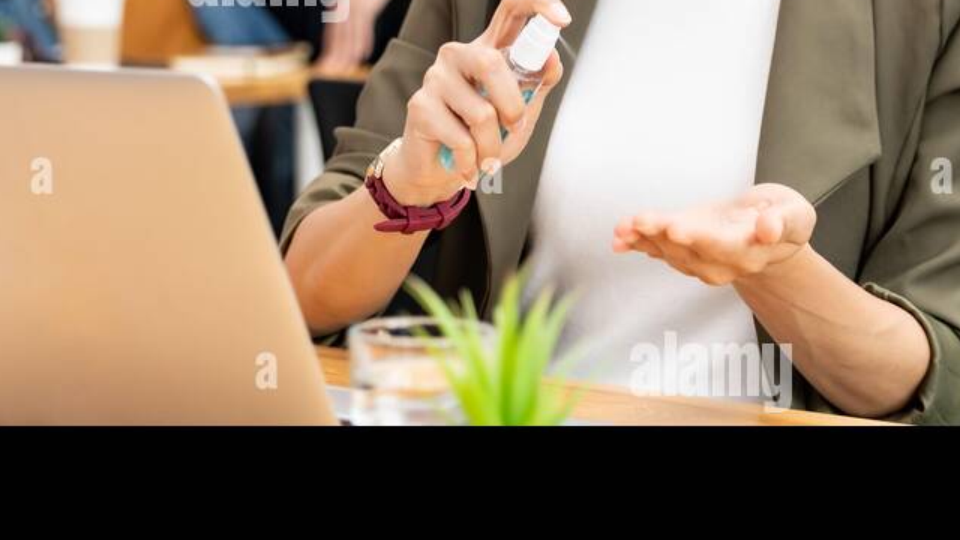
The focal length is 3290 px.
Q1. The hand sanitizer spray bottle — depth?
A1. 1.95 m

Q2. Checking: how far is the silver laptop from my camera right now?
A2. 1.79 m

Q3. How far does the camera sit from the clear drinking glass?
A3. 1.80 m

